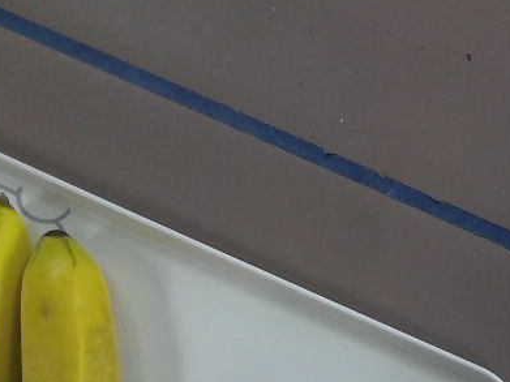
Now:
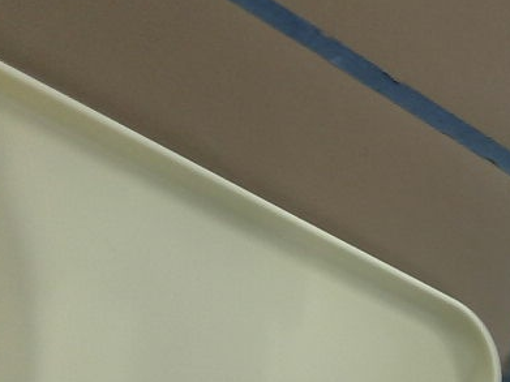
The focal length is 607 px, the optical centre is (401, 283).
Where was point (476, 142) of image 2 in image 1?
[507, 239]
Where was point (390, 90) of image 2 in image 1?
[433, 208]
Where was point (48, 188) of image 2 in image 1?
[200, 302]
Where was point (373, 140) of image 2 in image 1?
[420, 247]
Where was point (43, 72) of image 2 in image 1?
[198, 227]
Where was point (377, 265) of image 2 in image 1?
[422, 343]
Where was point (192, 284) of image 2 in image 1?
[290, 362]
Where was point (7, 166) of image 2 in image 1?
[176, 290]
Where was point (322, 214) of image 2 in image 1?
[383, 306]
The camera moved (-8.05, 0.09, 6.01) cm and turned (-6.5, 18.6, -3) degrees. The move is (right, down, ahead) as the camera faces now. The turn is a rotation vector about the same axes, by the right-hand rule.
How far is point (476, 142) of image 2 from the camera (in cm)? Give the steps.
Match in image 1: (507, 239)
Lens distortion: small
Without the rotation = (507, 239) rotated by (6.5, -18.6, 3) degrees = (312, 169)
Disparity in x = 312 - 476 = -164 px
Pixels from centre = 312 - 401 = -89 px
Depth = (focal length * move right - pixels from centre * move ahead) / disparity = (607 * (-8.05) - (-89) * 6.01) / (-164) = (-4886.35 - (-534.89)) / (-164) = -4351.46 / (-164) = 26.5 cm
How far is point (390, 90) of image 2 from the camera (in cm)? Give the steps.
Match in image 1: (433, 208)
Lens distortion: small
Without the rotation = (433, 208) rotated by (6.5, -18.6, 3) degrees = (236, 129)
Disparity in x = 236 - 390 = -154 px
Pixels from centre = 236 - 401 = -165 px
Depth = (focal length * move right - pixels from centre * move ahead) / disparity = (607 * (-8.05) - (-165) * 6.01) / (-154) = (-4886.35 - (-991.65)) / (-154) = -3894.7 / (-154) = 25.3 cm
